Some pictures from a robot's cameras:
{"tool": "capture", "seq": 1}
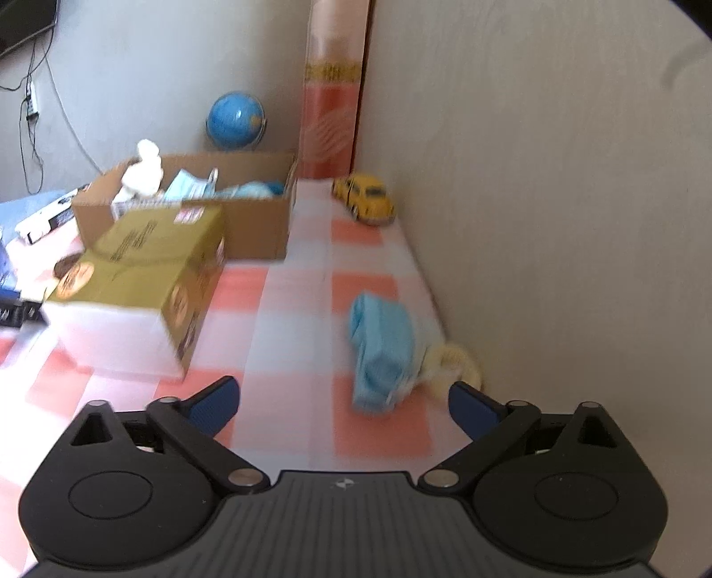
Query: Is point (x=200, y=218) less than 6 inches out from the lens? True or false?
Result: false
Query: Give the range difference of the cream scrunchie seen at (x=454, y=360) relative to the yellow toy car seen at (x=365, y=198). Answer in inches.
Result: approximately -6.6 inches
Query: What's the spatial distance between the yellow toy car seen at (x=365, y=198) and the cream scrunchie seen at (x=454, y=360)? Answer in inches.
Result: approximately 9.2 inches
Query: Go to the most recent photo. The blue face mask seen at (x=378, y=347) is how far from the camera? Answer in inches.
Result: approximately 6.9 inches
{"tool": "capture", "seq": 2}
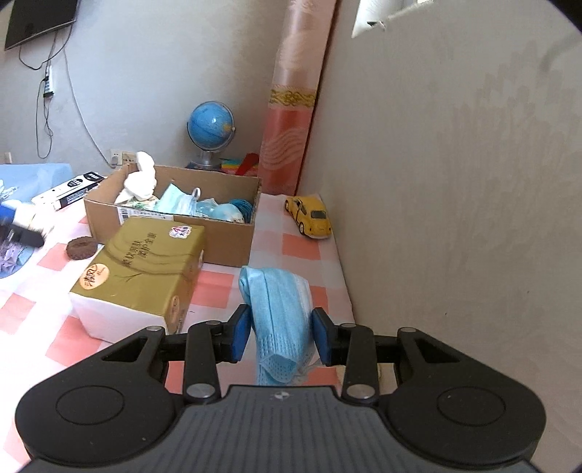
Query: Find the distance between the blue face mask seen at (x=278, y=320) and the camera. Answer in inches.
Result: approximately 4.8 inches
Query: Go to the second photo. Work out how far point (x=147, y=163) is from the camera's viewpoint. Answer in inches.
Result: approximately 13.7 inches
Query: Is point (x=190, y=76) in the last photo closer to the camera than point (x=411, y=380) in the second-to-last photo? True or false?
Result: false
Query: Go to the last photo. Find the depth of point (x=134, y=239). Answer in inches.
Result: approximately 9.4 inches
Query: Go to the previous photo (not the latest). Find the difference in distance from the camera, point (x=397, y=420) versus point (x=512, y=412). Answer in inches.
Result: approximately 3.9 inches
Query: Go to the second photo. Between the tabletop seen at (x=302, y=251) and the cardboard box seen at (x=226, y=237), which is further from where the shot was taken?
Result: the tabletop
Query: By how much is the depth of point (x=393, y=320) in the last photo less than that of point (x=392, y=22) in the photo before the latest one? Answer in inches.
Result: 7.9 inches
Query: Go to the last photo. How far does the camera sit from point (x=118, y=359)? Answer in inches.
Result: approximately 2.7 inches
